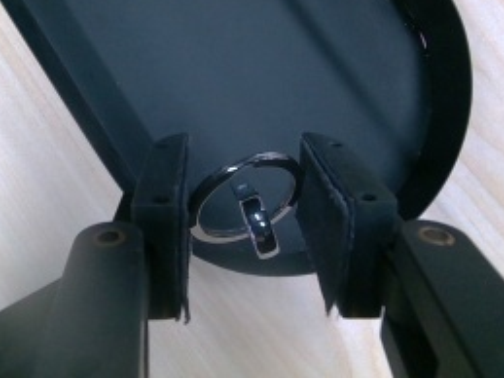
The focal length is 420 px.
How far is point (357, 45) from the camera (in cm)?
19.7
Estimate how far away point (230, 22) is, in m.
0.20
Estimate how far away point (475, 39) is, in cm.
20.1
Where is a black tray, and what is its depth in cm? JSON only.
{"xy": [244, 28], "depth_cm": 19.8}
